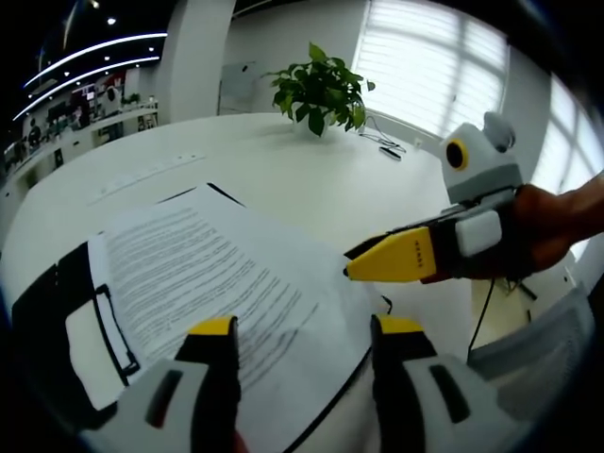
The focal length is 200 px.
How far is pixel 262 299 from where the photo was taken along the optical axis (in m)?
0.154

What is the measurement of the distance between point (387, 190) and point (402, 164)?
35.9 centimetres

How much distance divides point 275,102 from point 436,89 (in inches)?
76.05

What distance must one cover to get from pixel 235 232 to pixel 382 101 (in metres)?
2.324

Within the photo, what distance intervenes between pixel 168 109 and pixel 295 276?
2819 mm

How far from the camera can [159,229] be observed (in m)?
0.190

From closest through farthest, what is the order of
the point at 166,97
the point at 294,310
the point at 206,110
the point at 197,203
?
the point at 294,310 < the point at 197,203 < the point at 166,97 < the point at 206,110

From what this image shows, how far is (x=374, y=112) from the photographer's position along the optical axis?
1.873 meters

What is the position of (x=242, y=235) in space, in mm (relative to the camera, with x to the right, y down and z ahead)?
(-69, 10, 212)

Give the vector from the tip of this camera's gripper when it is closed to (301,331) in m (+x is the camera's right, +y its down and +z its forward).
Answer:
(-0.006, 0.022, 0.021)

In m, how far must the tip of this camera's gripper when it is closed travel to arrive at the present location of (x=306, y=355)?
0.035

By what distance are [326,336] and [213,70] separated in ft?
10.240

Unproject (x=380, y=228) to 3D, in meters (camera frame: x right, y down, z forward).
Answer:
(0.117, 0.003, 0.289)

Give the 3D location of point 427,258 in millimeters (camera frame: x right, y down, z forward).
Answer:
(70, 18, 98)

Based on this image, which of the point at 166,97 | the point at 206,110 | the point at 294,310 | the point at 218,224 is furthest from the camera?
the point at 206,110

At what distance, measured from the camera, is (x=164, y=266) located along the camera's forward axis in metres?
0.155

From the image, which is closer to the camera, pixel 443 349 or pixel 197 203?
pixel 443 349

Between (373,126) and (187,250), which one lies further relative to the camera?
(373,126)

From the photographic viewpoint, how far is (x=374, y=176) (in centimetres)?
47.6

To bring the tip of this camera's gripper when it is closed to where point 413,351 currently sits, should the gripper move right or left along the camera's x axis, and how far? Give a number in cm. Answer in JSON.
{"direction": "right", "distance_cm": 4.3}

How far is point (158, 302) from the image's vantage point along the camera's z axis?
0.126 m

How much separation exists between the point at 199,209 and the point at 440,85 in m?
2.419

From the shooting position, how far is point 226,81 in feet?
8.141

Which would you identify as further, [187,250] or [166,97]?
[166,97]

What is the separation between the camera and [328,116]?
63.9cm

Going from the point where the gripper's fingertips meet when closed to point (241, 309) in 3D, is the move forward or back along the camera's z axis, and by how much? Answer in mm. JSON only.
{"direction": "forward", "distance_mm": 28}

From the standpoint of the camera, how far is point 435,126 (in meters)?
1.604
